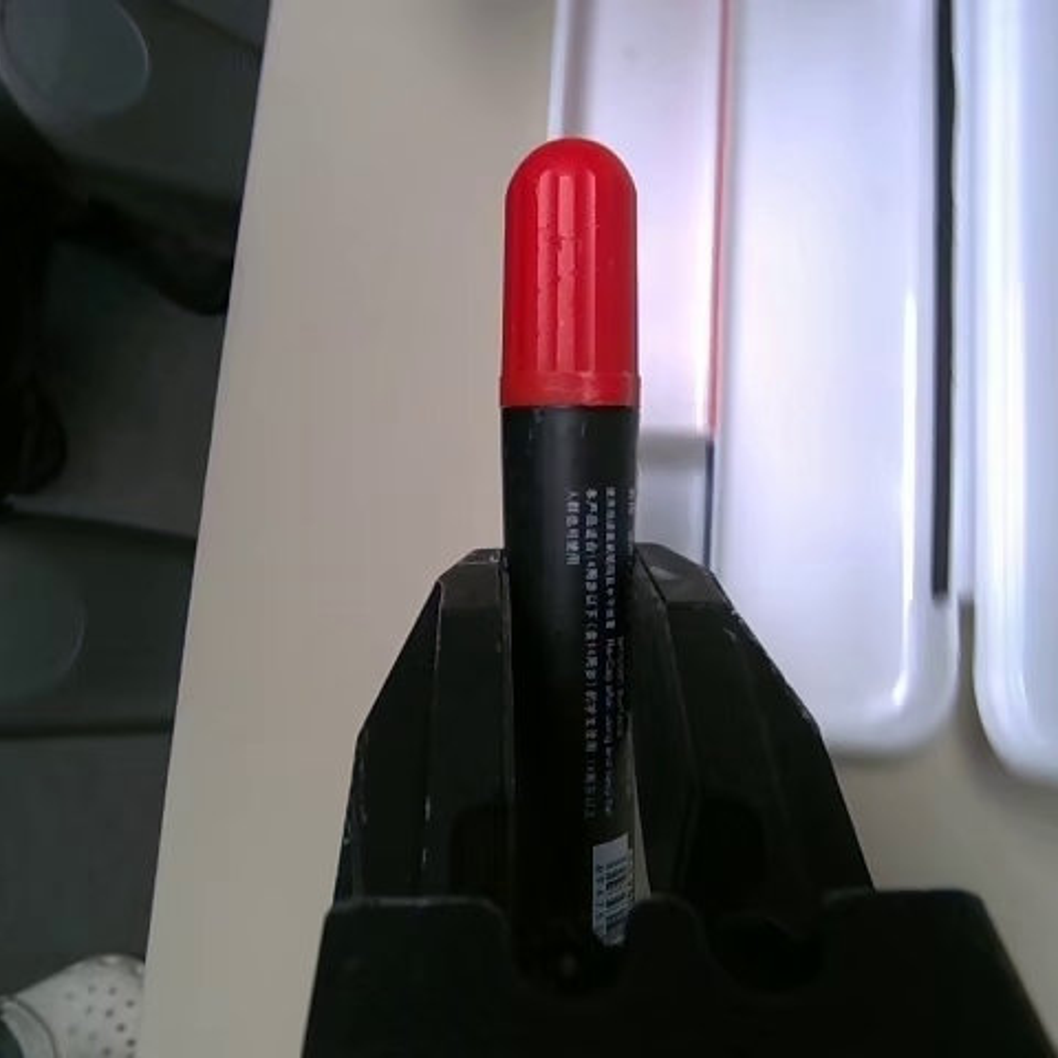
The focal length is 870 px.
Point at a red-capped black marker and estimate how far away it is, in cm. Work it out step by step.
Pixel: (571, 289)
Edges: (505, 542), (631, 542)
Span in the image = 631 - 505 = 126 px
True span ≈ 1.6 cm
Distance from the camera = focal length * true span / span in the image = 870 * 1.6 / 126 = 11.0 cm
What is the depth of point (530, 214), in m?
0.105
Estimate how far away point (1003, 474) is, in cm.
16.4
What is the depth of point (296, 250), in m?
0.199
